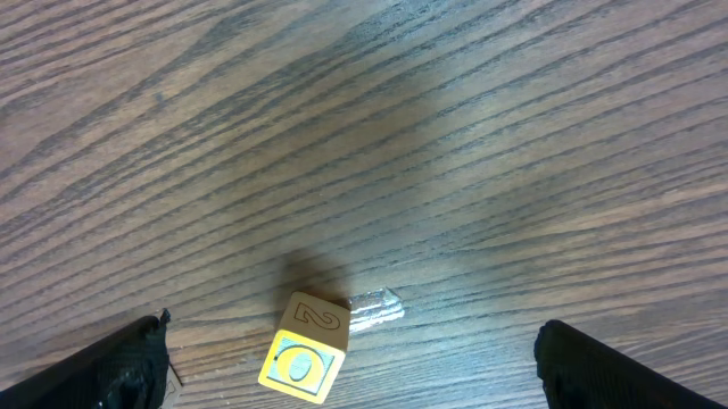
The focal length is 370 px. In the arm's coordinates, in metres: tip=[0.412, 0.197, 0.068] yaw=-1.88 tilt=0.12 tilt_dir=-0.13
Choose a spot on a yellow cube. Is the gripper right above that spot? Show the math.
Yellow cube: at (307, 352)
Going straight down, the gripper lands at: (364, 230)
Gap right in the picture ≈ -0.022 m
Gap up in the picture ≈ -0.043 m
Picture right, in the arm's axes = (cos(yaw), sin(yaw)) = (cos(-1.88), sin(-1.88)) = (-0.304, -0.953)
Picture up, in the arm's axes = (-sin(yaw), cos(yaw)) = (0.953, -0.304)
Move = gap right × picture right + gap up × picture up = -0.022 × (-0.304, -0.953) + (-0.043) × (0.953, -0.304) = (-0.034, 0.034) m
Target = tip + move = (0.412, 0.197) + (-0.034, 0.034) = (0.378, 0.231) m
Distance to move = √((-0.034)² + 0.034²) = 0.048 m
Lined up (within 0.02 m)? 0.048 ≥ 0.02, so no
